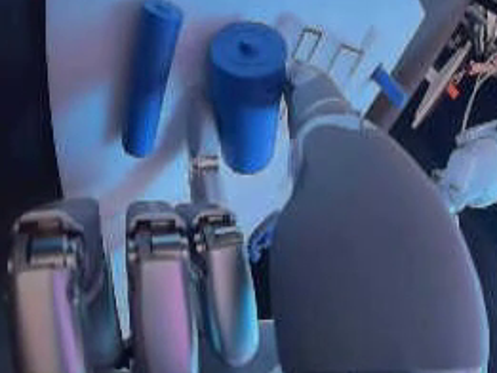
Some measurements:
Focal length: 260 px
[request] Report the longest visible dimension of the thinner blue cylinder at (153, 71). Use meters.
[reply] 0.050 m
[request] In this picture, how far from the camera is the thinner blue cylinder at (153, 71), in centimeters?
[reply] 8.0 cm
